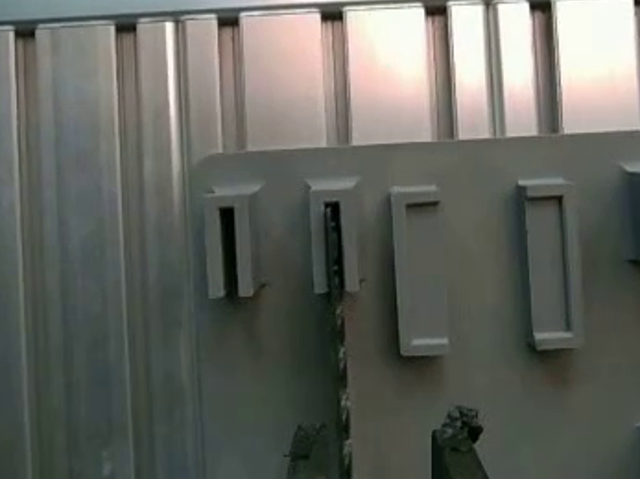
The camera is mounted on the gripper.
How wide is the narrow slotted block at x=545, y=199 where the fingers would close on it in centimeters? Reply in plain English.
The narrow slotted block at x=545, y=199: about 2.0cm.
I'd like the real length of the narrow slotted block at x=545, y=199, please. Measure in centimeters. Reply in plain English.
I'd put the narrow slotted block at x=545, y=199 at 5.9cm.
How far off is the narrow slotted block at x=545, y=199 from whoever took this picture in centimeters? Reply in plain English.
26.0cm from the camera.
